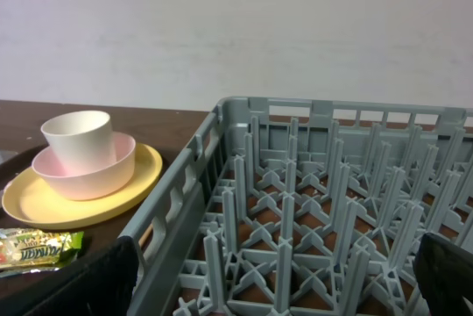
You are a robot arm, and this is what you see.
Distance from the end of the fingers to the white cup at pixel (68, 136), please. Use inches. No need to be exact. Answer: 13
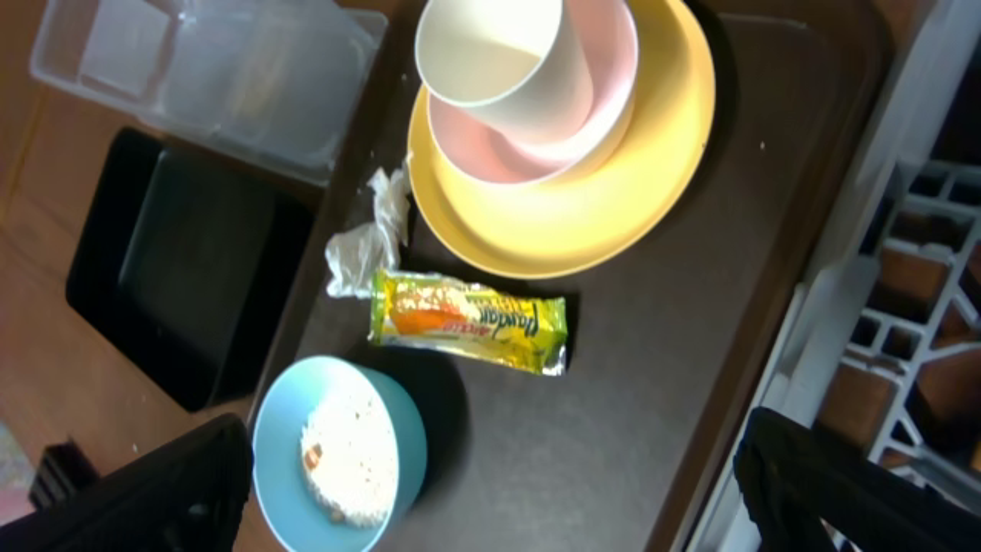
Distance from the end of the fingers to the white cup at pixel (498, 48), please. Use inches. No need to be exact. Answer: 8
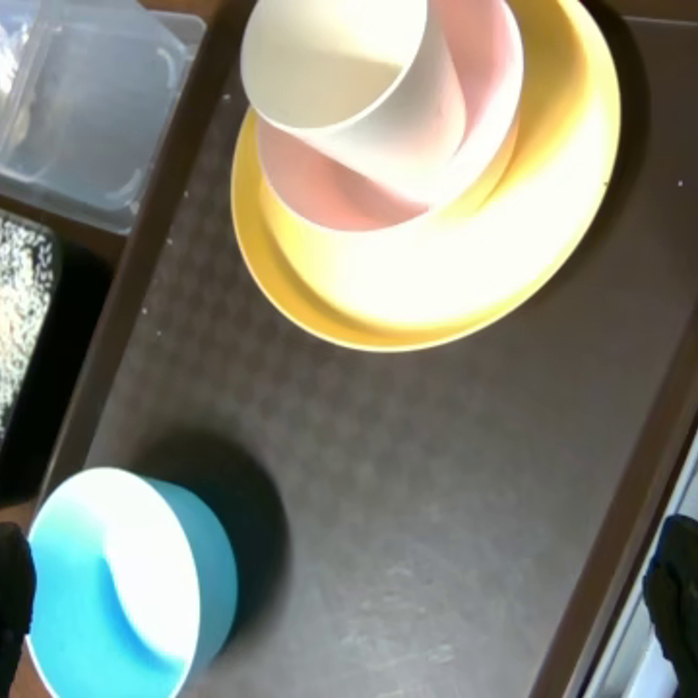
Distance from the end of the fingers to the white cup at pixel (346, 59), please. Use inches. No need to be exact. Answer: 8
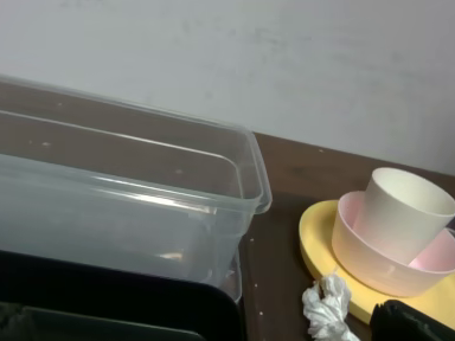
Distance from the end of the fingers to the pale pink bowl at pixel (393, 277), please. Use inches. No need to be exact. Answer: 12
